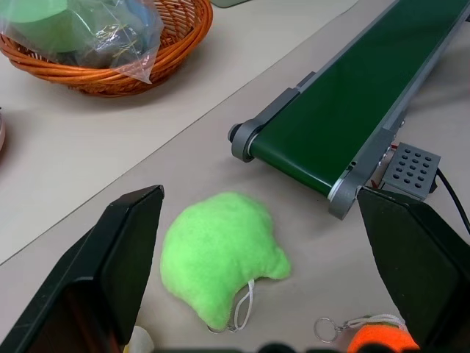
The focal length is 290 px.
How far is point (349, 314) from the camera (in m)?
0.219
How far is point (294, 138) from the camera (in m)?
0.253
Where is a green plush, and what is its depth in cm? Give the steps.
Position in the image: (221, 257)
Edge pixels: (183, 300), (268, 211)
Size in the image = sqrt((268 - 183)^2 + (300 - 211)^2) = 123 px
Actual size ≈ 9.6 cm
Distance = focal length * actual size / size in the image = 290 * 9.6 / 123 = 22.6 cm
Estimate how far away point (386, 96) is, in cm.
28.5
